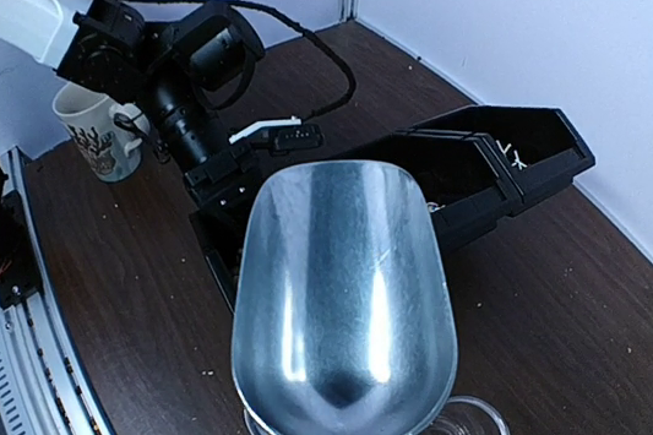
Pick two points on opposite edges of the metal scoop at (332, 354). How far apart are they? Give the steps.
Physical size ≈ 5.6 cm
Endpoints: (233, 354), (456, 354)
Size in the image = 456 − 233 = 223 px
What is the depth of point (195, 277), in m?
0.461
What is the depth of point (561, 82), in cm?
53.0
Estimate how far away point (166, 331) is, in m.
0.425
